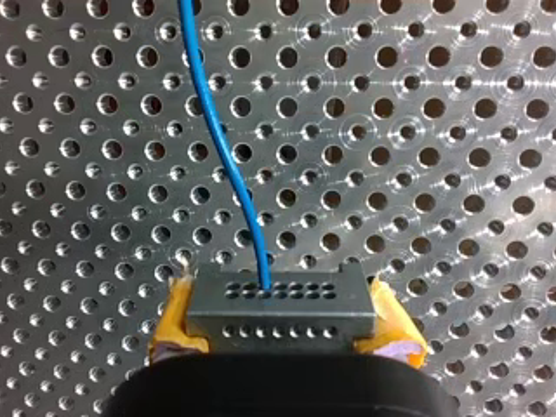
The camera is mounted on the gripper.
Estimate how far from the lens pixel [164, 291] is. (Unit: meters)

It's roughly 0.257 meters from the lens.

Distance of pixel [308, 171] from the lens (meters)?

That's 0.233 meters.

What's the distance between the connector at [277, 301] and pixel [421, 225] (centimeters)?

Estimated: 14.0 centimeters.

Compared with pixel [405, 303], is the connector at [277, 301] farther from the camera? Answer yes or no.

No

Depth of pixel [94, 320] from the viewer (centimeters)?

I'd estimate 26.7 centimeters.

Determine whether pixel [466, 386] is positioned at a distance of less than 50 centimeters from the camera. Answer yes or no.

Yes

